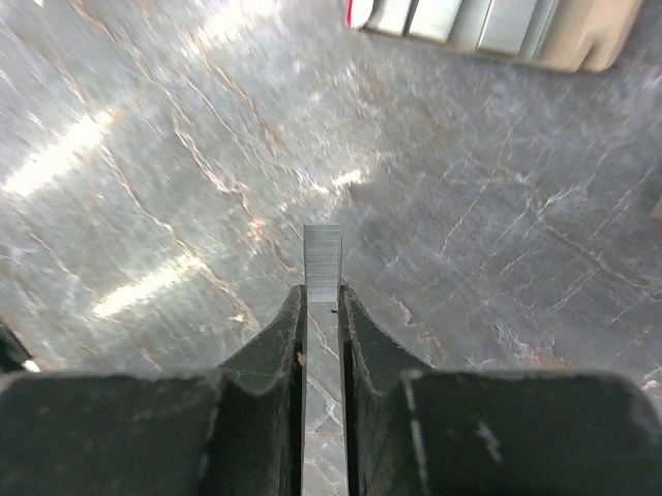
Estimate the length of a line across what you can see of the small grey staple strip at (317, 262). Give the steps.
Physical span ≈ 1.3 cm
Endpoints: (304, 262), (340, 262)
Span in pixels = 340 - 304 = 36 px
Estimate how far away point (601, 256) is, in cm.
14.2
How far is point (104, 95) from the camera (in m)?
0.168
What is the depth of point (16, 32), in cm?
16.8
